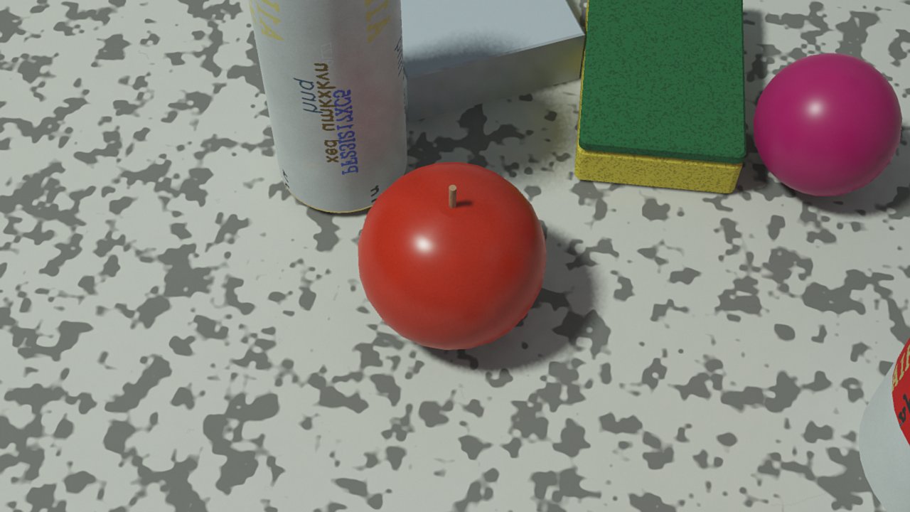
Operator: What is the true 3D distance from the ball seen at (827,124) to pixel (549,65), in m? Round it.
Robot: I get 0.12 metres.
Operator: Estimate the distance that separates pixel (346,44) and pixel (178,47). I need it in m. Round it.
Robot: It comes to 0.16 metres.
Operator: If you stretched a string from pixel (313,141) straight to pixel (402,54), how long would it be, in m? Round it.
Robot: The distance is about 0.05 metres.
